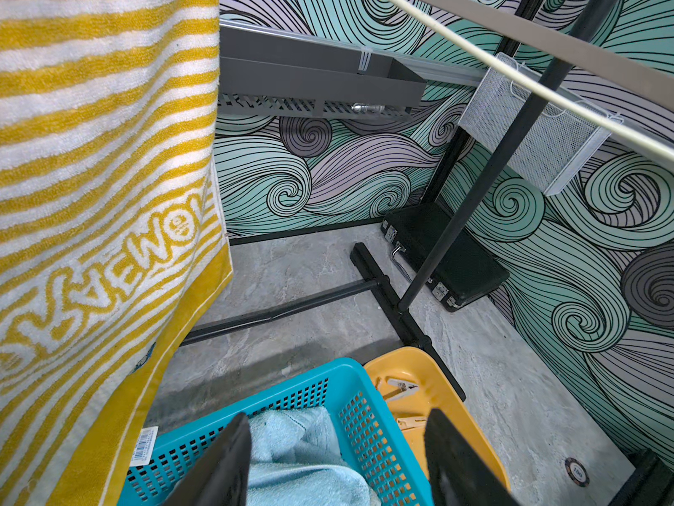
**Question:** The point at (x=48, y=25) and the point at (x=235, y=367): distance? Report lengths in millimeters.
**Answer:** 448 mm

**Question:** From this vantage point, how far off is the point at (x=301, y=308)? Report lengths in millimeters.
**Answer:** 561 mm

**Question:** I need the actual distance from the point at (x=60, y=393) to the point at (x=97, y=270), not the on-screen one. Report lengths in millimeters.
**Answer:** 97 mm

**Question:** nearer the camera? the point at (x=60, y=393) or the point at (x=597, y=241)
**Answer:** the point at (x=60, y=393)

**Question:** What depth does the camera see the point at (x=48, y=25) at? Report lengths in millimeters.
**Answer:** 134 mm

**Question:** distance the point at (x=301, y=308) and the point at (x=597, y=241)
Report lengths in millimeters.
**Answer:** 626 mm

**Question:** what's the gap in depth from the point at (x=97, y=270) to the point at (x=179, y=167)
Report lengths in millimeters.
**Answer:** 37 mm

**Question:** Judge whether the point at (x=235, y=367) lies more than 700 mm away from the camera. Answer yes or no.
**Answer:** no

